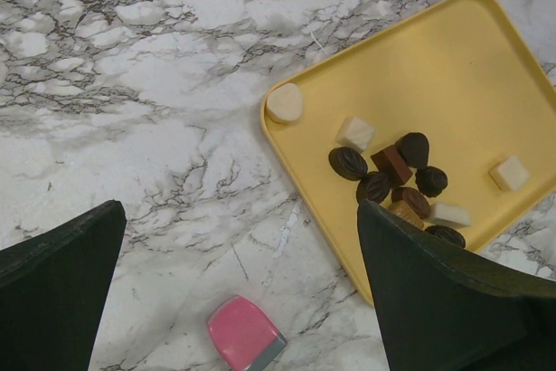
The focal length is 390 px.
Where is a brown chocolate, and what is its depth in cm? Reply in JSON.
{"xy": [389, 161], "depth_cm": 34.0}
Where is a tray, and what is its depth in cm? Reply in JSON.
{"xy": [442, 78], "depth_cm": 39.4}
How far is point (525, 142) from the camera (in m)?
0.402
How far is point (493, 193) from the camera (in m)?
0.381
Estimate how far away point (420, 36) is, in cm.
39.8
